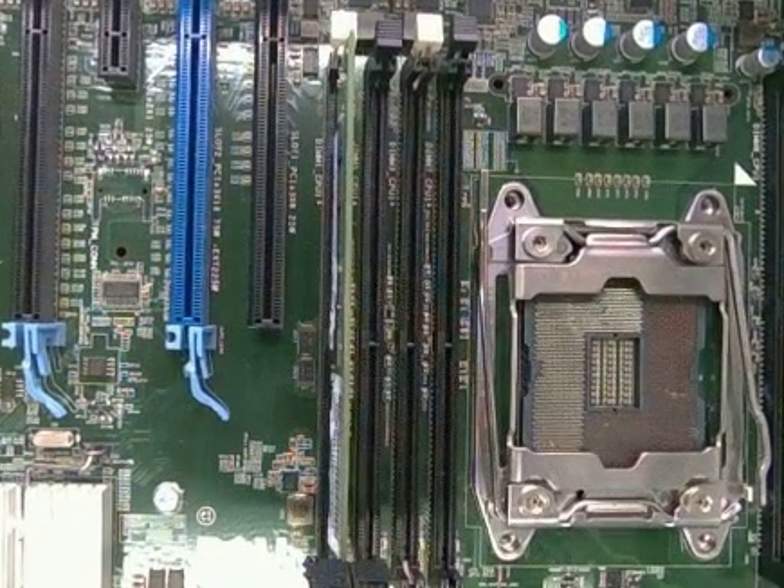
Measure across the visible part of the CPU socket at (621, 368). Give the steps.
True span ≈ 8.4 cm
Endpoints: (621, 220), (621, 525)
Span in the image = 525 − 220 = 305 px
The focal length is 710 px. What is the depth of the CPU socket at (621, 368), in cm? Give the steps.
Depth = focal length × true span / span in the image = 710 × 8.4 / 305 = 19.6 cm
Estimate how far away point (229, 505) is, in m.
0.193
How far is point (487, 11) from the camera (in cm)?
19.8
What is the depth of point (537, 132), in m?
0.194
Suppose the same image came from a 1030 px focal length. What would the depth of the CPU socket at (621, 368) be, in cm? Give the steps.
Depth = focal length × true span / span in the image = 1030 × 8.4 / 305 = 28.4 cm
